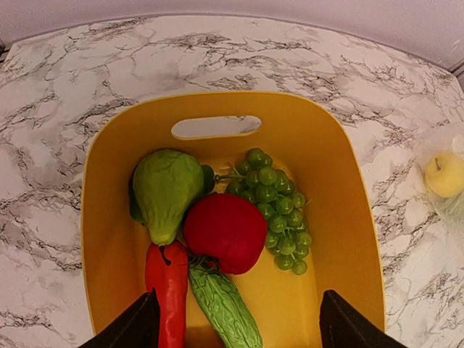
> If your eyes travel up the frame, which of the green apple or the cucumber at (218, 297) is the final one they meet?
the green apple
> After a quarter turn to the left, which edge would the green apple be closer to, the top or bottom?
top
> To narrow the gap between the cucumber and the green apple by nudging only the green apple, which side of the green apple do you touch, right or left, in the camera's view?
right
